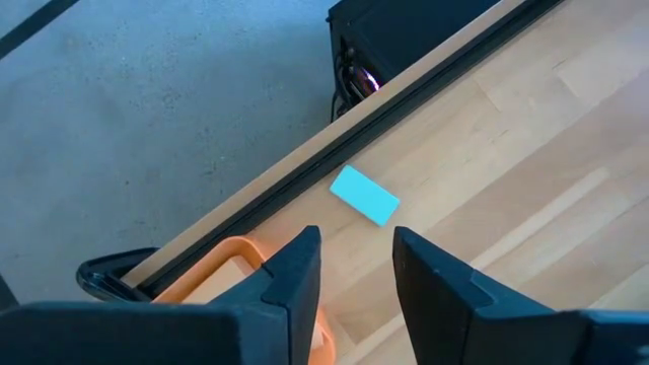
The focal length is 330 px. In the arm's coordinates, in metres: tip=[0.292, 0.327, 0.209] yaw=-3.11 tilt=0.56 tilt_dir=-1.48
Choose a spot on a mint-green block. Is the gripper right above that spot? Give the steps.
Mint-green block: at (364, 196)
Where the gripper would land: (347, 251)
Offset right in the image ≈ 0.016 m
Offset up in the image ≈ 0.050 m
Image right, in the arm's axes = (cos(yaw), sin(yaw)) = (cos(-3.11), sin(-3.11)) = (-1.000, -0.032)
Image up, in the arm's axes = (-sin(yaw), cos(yaw)) = (0.032, -1.000)
Move = offset right · image right + offset up · image up = 0.016 · (-1.000, -0.032) + 0.050 · (0.032, -1.000) = (-0.014, -0.051) m
Goal = tip + move = (0.292, 0.327) + (-0.014, -0.051) = (0.278, 0.276) m
Distance to move = √((-0.014)² + (-0.051)²) = 0.053 m
Lined up (within 0.02 m)? 0.053 ≥ 0.02, so no
